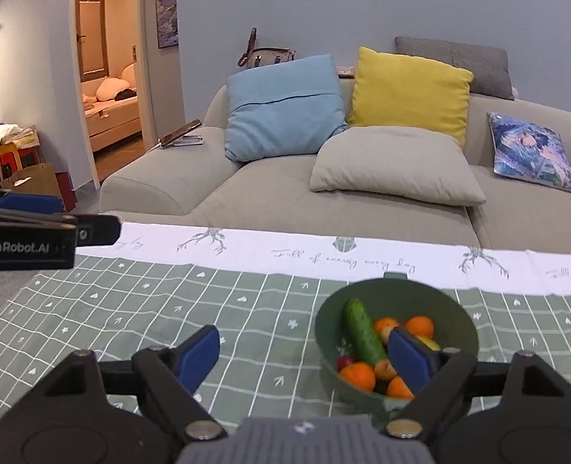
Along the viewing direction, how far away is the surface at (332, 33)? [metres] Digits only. 1.304
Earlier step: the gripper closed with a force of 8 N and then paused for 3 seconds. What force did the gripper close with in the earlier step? 8 N
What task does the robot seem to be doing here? Handling fruit and vegetables at a bowl
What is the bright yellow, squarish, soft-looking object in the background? It is a cushion leaning against the back of the sofa.
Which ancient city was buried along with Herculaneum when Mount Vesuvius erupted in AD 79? The city of Pompeii was buried in that eruption.
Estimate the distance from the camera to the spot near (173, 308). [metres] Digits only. 0.520
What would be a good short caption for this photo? A robot gripper reaches over a table towards a bowl of produce, with a sofa behind.
